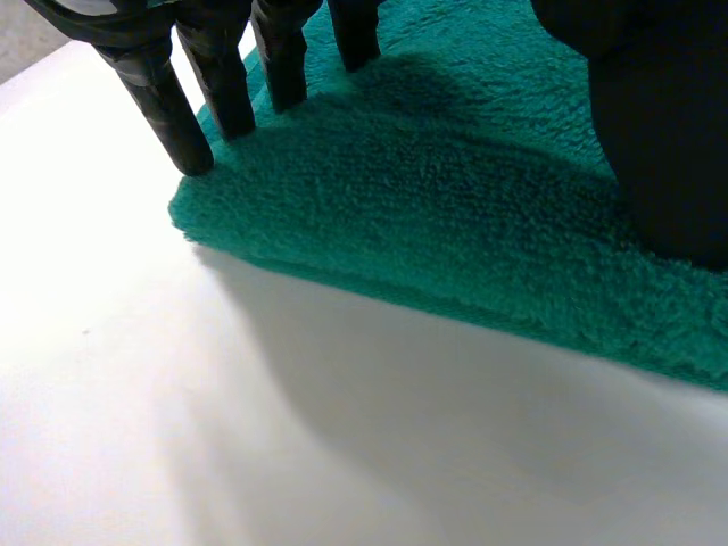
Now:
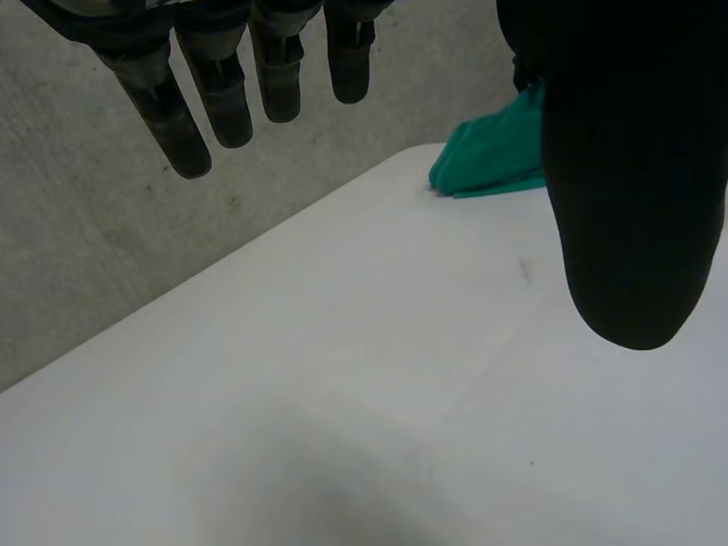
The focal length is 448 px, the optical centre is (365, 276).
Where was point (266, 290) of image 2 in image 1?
out of view
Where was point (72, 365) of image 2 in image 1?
[38, 70]
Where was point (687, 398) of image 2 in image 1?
out of view
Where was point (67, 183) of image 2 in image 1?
out of view
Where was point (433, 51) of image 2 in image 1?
out of view
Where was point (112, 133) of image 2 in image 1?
out of view
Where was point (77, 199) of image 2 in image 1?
out of view
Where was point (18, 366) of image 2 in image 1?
out of view
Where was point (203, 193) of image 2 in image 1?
out of view
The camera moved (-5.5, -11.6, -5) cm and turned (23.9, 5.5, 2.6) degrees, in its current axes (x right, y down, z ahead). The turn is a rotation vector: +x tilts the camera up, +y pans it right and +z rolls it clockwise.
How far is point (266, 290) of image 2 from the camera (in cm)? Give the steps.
Match in image 1: out of view, so can't triangulate
Depth: about 57.4 cm
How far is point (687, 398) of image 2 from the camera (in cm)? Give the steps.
Match in image 1: out of view, so can't triangulate
Depth: about 26.2 cm
